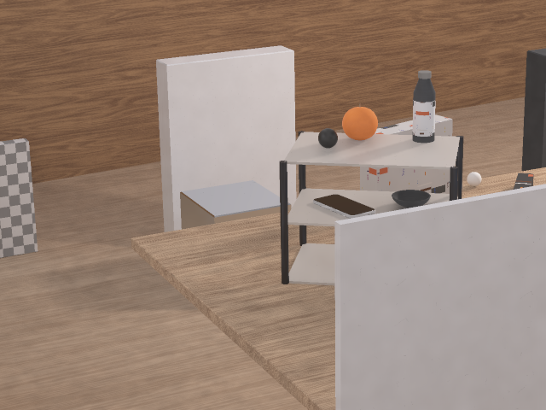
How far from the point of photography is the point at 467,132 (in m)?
6.996

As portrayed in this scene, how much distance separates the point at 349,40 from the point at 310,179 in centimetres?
109.5

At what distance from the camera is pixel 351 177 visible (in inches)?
246.66

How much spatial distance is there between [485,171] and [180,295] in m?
2.066

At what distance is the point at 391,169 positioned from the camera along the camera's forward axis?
332.5cm

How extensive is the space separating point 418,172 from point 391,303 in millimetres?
1215

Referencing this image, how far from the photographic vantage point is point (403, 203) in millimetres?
2923

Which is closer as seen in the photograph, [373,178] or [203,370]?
[373,178]

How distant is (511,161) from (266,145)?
1.625 metres

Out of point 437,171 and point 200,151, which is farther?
point 200,151

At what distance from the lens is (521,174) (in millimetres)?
3534

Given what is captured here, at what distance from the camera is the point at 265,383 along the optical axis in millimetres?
4158

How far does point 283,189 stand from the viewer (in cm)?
283.3

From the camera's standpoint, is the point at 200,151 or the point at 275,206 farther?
the point at 200,151

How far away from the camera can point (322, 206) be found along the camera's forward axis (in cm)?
295.9

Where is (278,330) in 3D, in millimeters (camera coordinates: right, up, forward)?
(11, -259, 2661)

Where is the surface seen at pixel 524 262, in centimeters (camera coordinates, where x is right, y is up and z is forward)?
(45.1, -10.3, 232.0)
